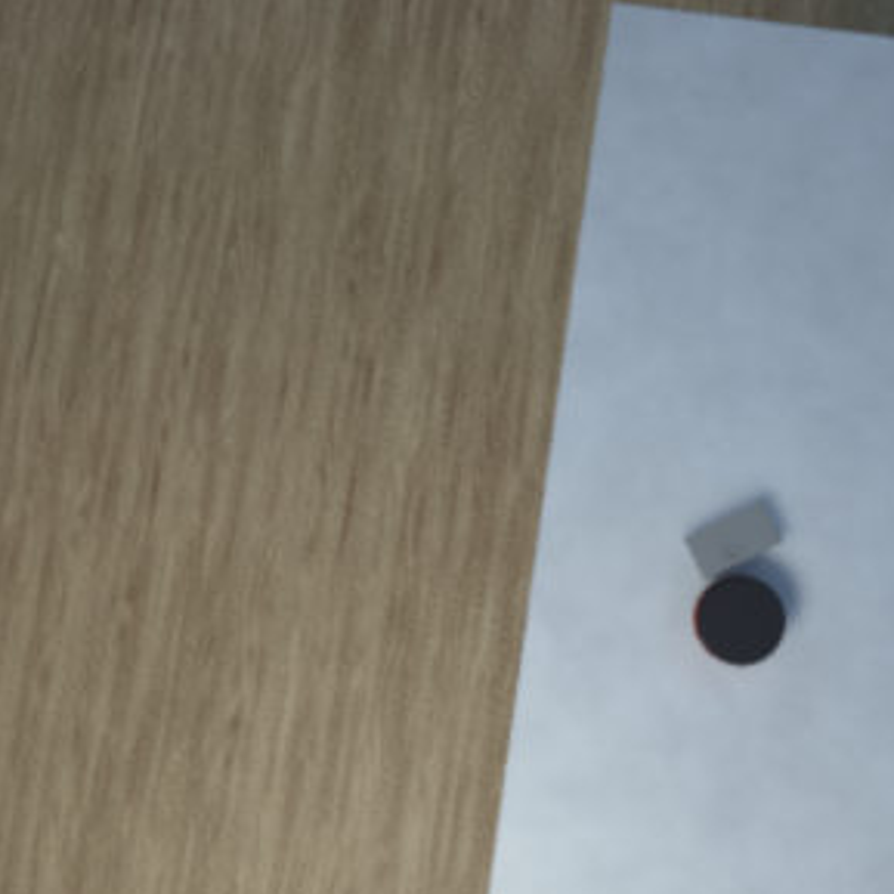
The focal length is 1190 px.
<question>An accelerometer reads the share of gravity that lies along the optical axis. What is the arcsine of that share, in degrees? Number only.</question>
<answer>82</answer>
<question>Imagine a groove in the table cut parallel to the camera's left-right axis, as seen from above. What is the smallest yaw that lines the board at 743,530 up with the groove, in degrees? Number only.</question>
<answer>26</answer>
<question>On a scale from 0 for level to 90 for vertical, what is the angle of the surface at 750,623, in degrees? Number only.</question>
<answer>0</answer>
